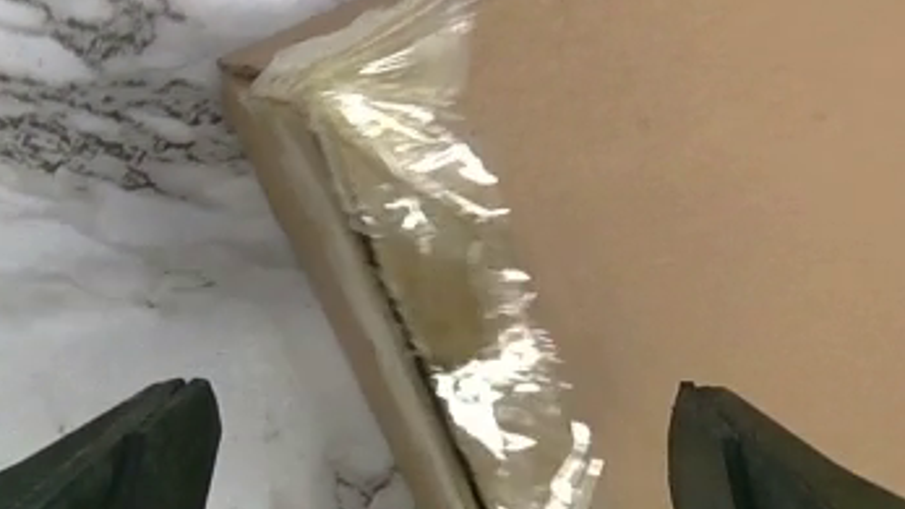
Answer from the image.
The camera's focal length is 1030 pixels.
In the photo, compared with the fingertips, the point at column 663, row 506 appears lower.
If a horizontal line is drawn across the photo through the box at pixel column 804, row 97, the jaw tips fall below it.
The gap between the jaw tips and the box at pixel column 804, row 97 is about 9.0 centimetres.
